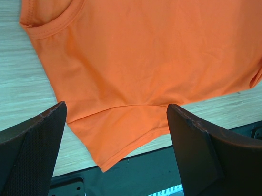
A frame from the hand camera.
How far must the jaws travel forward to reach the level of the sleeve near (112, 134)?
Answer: roughly 5.3 cm
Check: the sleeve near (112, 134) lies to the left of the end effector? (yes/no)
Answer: yes
